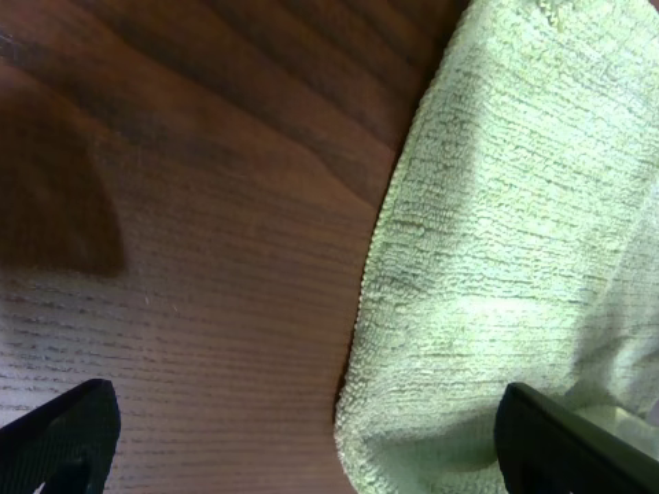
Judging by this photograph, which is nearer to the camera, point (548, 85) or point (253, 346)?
point (253, 346)

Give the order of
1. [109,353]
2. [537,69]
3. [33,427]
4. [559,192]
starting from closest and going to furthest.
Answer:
[33,427] < [109,353] < [537,69] < [559,192]

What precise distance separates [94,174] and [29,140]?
0.59 inches

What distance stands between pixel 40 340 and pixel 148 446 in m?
0.051

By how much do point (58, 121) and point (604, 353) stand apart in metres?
0.298

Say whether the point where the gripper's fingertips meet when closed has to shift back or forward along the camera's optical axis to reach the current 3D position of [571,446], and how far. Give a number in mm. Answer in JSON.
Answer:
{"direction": "back", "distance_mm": 25}

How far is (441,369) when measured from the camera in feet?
0.637

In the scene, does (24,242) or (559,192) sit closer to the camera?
(24,242)

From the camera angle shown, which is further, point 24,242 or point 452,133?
point 452,133

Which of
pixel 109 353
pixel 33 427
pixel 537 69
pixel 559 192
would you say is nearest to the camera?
pixel 33 427

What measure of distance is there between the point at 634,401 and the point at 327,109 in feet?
1.041

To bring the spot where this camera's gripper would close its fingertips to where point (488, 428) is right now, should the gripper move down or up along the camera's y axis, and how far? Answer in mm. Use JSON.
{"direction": "down", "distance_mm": 58}

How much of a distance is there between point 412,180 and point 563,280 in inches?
4.42

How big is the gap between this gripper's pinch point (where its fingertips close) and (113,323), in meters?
0.059

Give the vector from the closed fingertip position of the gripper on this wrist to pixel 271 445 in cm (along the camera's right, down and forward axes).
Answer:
(-1.5, 4.0, 6.9)

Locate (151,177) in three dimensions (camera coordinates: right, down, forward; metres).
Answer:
(-0.046, -0.018, 0.112)

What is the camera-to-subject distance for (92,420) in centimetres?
8.6

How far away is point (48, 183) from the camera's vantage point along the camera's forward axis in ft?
0.328

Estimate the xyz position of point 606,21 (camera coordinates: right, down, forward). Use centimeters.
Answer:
(10.6, -8.7, 17.7)

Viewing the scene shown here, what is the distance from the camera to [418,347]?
0.596 ft

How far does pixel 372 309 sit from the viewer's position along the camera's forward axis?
0.543ft

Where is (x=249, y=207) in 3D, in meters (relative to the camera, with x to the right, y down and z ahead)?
(-0.023, -0.011, 0.128)

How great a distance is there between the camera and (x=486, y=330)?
202mm

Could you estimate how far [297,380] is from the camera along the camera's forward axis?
0.160 m

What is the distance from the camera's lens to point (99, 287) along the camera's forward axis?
11.4 cm

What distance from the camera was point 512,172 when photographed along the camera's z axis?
0.579 feet

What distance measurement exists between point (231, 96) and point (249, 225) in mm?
36
